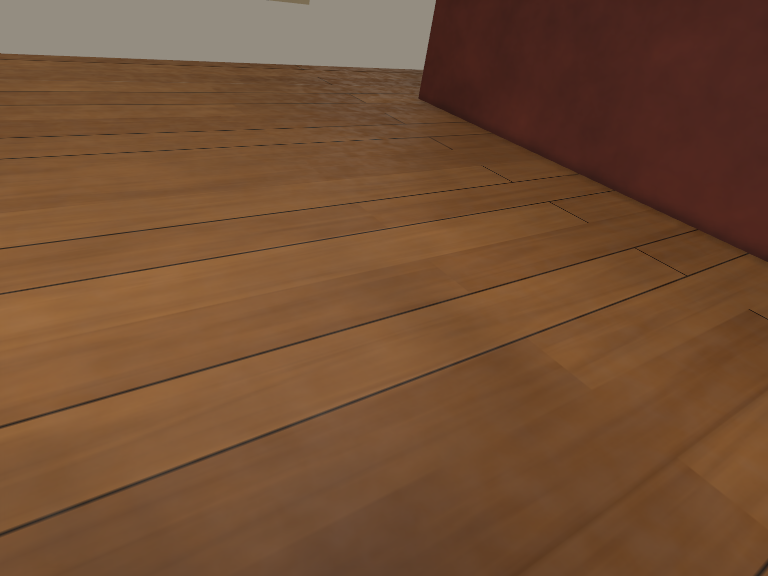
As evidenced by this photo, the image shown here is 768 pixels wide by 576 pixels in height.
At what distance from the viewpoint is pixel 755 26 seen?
115.6 cm

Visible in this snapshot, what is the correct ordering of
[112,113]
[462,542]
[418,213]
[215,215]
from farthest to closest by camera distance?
1. [112,113]
2. [418,213]
3. [215,215]
4. [462,542]

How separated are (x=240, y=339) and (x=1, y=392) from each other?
0.887ft

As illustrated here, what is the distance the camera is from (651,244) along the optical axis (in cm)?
121.1

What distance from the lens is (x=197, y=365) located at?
65.3 cm

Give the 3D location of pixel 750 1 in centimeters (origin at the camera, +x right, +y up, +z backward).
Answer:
(82.8, 64.7, -115.5)

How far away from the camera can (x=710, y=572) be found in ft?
1.705

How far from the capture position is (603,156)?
4.980ft

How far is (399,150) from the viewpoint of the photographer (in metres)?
1.518

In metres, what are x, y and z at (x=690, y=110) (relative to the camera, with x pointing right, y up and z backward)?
(0.780, 0.452, -1.301)

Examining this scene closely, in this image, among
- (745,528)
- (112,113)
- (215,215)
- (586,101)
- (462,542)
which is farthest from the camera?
(586,101)

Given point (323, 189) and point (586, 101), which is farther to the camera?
point (586, 101)

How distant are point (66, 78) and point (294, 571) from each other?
68.55 inches

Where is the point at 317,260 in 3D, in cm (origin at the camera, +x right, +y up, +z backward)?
(-11.9, 4.9, -91.6)

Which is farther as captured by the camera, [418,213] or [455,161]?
[455,161]

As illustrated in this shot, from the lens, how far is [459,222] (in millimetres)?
1149

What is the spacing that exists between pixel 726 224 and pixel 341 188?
0.968 m

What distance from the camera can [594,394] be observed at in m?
0.724

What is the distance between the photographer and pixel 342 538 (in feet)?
1.610

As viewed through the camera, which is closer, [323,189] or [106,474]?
[106,474]

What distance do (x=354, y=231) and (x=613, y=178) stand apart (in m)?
0.899

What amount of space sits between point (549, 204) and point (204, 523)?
112.8 centimetres

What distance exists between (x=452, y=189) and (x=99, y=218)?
80.4cm
